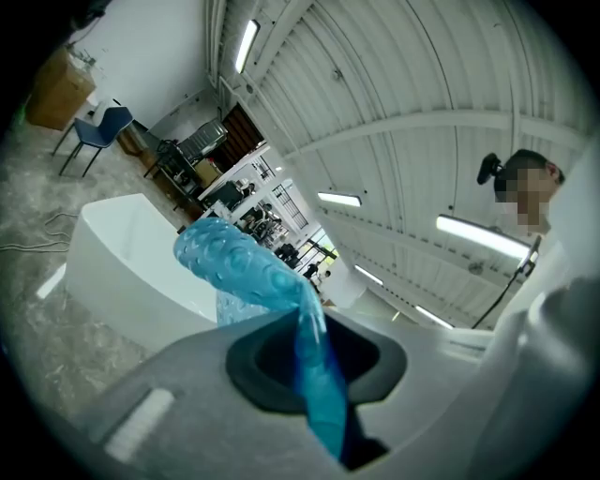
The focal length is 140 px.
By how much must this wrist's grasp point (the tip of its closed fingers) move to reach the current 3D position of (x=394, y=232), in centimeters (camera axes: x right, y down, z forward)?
(170.1, -16.0, 240.3)

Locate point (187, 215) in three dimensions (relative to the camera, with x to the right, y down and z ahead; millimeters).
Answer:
(-2736, -535, 2669)

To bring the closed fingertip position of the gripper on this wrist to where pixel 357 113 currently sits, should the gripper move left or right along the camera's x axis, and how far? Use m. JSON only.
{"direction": "right", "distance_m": 0.627}

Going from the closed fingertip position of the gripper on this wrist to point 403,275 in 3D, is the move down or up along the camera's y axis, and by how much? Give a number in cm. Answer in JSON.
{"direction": "down", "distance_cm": 96.5}

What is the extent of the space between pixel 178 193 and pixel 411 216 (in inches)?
182.13

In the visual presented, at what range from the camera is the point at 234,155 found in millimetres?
3954

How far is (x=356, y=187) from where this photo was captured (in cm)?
251.0

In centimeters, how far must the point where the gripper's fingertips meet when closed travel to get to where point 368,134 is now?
195.6

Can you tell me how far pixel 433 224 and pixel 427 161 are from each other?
0.978 m

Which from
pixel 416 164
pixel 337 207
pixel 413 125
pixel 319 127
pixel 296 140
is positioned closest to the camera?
pixel 413 125

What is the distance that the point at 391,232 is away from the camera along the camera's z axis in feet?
8.355

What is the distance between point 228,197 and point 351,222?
3.165 m

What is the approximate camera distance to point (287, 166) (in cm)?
357.4

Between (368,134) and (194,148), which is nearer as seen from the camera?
(368,134)

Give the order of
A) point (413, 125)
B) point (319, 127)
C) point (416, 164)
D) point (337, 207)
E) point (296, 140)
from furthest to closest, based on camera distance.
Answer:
1. point (337, 207)
2. point (296, 140)
3. point (319, 127)
4. point (416, 164)
5. point (413, 125)

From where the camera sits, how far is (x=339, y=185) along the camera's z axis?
9.429ft

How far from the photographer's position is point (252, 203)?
3.459 m

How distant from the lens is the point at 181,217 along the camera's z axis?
7.704ft

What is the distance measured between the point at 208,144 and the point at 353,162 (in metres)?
3.324

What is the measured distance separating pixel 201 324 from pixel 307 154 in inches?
130.52

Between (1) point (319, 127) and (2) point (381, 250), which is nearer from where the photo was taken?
(1) point (319, 127)

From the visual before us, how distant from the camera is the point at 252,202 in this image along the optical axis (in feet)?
11.311

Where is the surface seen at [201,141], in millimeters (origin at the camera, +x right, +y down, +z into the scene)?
(-2498, -2315, 2510)

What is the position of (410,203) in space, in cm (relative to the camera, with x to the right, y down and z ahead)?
(154.6, -51.7, 181.6)

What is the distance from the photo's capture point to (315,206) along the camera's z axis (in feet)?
14.788

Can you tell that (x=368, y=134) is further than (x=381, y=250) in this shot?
No

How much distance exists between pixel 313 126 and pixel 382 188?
1579mm
